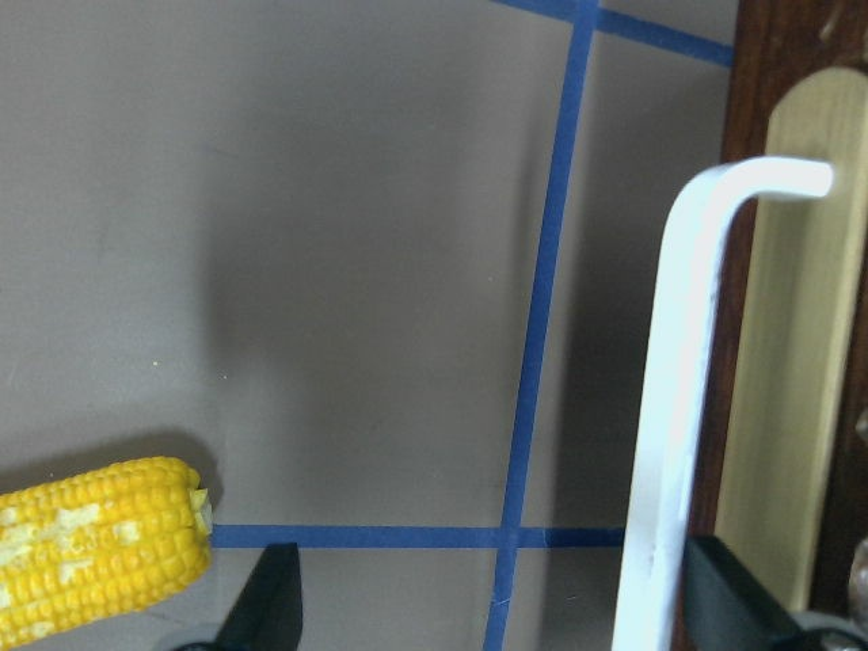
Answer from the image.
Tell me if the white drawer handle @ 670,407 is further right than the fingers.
Yep

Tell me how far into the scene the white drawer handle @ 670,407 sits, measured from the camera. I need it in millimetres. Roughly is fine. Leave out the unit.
136

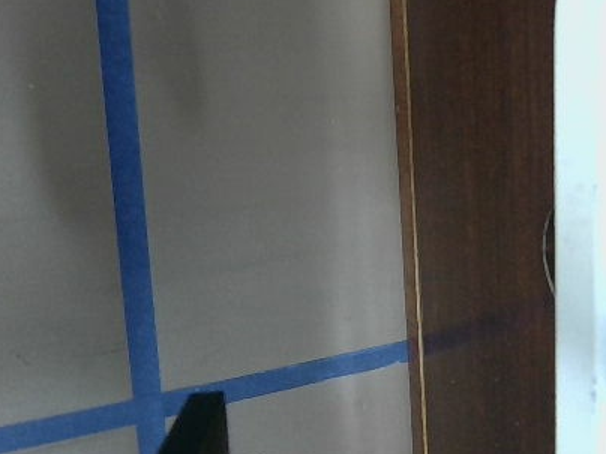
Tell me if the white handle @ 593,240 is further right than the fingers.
Yep

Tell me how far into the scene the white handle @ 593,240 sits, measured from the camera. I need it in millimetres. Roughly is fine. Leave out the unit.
126

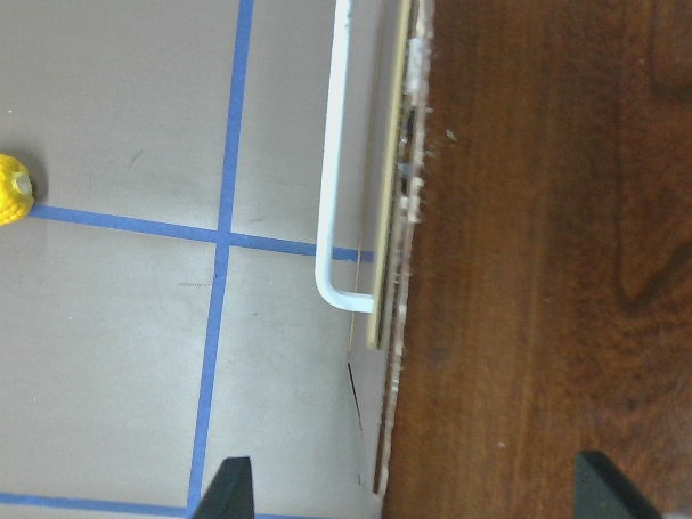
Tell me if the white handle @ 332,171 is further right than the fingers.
Nope

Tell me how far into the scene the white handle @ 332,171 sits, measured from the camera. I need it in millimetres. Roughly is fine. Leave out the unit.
294

